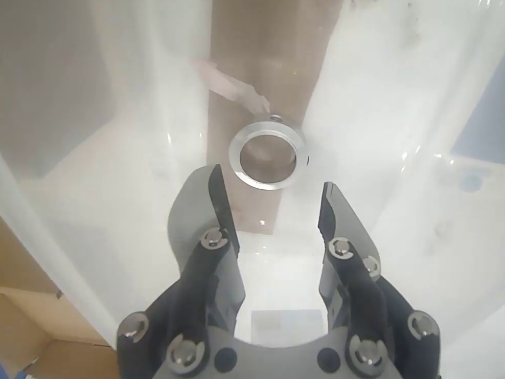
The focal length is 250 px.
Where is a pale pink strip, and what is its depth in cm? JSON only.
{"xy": [230, 87], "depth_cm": 14.3}
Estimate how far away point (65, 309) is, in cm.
31.8
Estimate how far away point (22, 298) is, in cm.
30.8
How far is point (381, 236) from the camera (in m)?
0.22
